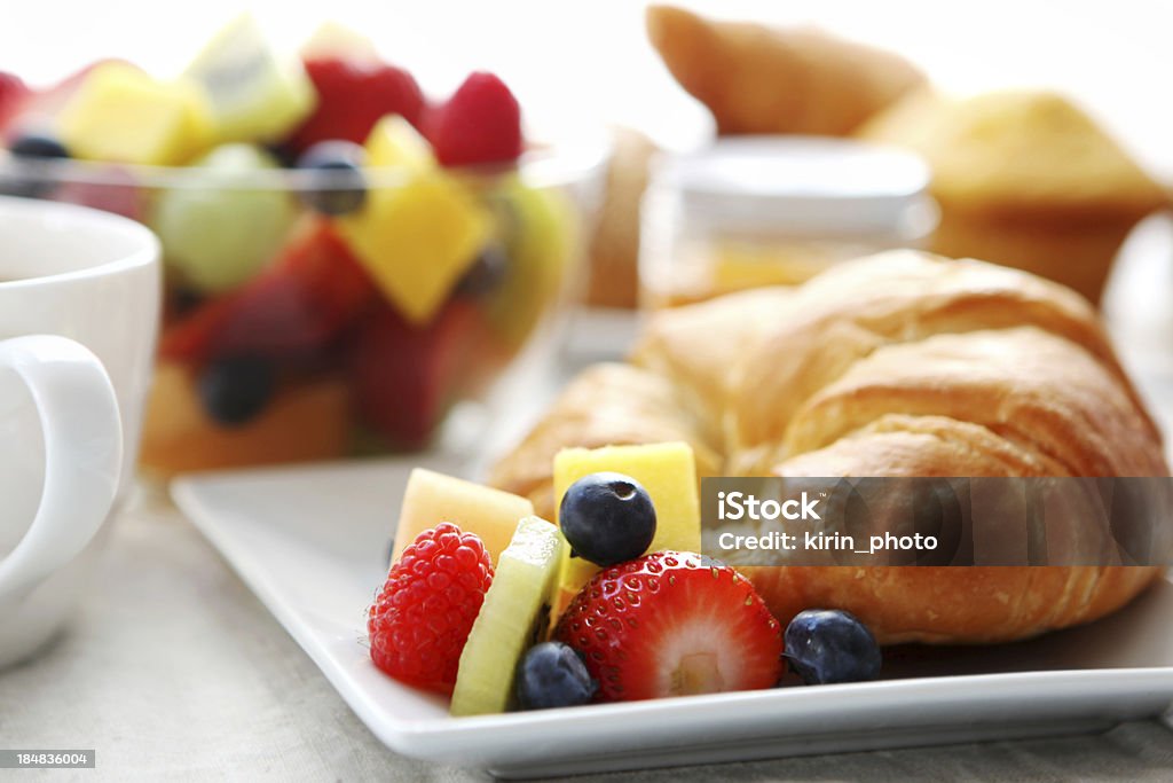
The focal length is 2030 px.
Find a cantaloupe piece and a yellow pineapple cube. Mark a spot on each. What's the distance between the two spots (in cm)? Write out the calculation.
Cantaloupe piece: pixel (243, 444), depth ≈ 43.6 cm
Yellow pineapple cube: pixel (416, 226), depth ≈ 41.6 cm
Gap across the image ≈ 6.0 cm
Depth gap = 43.6 - 41.6 = 2.0 cm
Distance = √(gap across the image² + depth gap²) = √(6.0² + 2.0²) = 6.3 cm
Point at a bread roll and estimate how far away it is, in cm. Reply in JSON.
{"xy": [882, 416], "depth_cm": 35.0}
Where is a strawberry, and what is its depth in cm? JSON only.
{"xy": [674, 628], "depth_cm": 31.2}
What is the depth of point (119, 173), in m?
0.408
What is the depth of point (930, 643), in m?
0.341
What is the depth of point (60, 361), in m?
0.318
